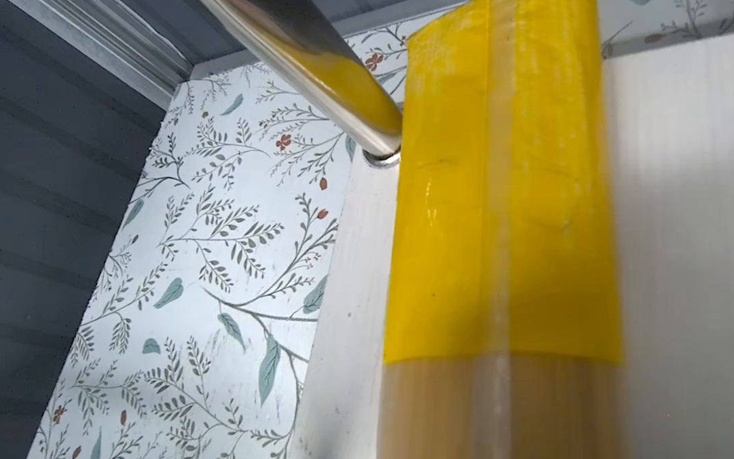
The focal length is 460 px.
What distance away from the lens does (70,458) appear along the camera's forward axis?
372mm

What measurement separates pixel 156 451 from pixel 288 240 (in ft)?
0.515

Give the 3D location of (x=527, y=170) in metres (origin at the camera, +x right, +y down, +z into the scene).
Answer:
(0.052, -0.018, 0.140)

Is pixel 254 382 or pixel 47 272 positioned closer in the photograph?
pixel 254 382

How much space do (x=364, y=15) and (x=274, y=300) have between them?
24.7 centimetres

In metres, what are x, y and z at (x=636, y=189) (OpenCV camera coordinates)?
(0.095, -0.013, 0.149)

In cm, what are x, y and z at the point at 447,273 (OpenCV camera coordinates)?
(2.5, 1.3, 13.8)

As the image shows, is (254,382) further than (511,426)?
Yes

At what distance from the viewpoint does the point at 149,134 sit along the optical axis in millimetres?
566

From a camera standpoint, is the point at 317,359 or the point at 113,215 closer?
the point at 317,359

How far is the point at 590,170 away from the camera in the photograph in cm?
13.9

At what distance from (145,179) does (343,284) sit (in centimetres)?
34.0

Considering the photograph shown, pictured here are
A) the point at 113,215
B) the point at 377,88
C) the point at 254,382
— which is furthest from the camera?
the point at 113,215

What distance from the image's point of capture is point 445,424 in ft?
0.398

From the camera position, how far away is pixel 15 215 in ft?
1.511

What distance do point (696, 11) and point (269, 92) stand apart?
1.064 ft

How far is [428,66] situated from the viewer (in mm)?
184

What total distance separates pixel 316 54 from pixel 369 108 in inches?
1.30

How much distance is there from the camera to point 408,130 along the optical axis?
0.182 metres

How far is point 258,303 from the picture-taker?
32.5 centimetres

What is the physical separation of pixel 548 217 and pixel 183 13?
0.477 m

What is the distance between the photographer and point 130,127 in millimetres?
548

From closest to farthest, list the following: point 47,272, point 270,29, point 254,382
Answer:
point 270,29 < point 254,382 < point 47,272
